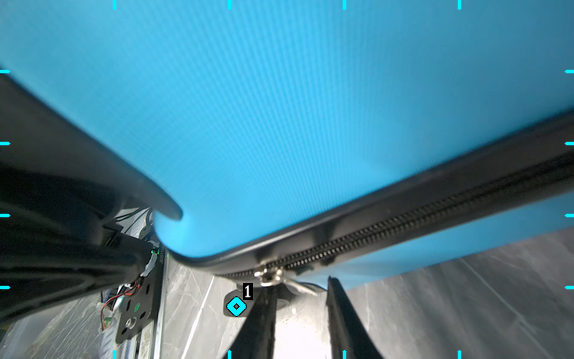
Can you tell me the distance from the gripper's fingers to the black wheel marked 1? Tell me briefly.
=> 11.3 cm.
